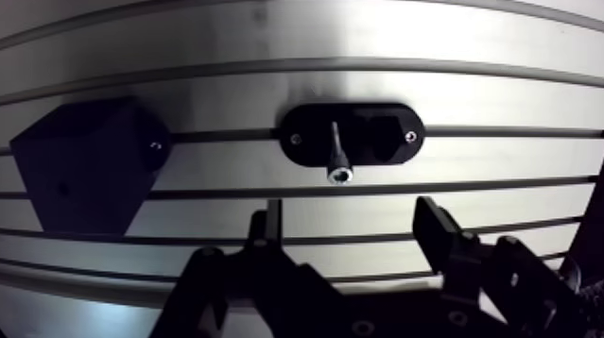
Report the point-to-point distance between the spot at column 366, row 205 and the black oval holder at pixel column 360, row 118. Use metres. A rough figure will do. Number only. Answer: 0.08
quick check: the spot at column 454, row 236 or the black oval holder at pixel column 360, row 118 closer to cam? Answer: spot at column 454, row 236
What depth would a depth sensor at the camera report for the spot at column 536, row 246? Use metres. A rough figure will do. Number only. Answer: 0.32
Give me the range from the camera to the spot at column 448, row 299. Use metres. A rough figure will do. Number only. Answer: 0.09
